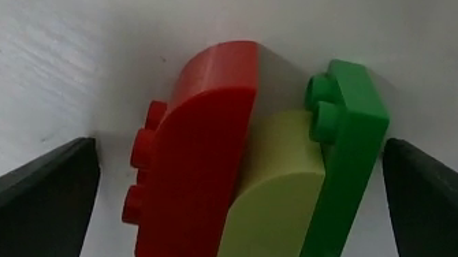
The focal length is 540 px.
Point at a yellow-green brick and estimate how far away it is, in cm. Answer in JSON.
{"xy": [282, 167], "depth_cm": 11.4}
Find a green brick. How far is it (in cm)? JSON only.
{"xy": [349, 114], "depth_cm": 10.9}
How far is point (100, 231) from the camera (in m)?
0.159
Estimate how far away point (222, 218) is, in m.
0.116
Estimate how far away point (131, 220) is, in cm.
12.1
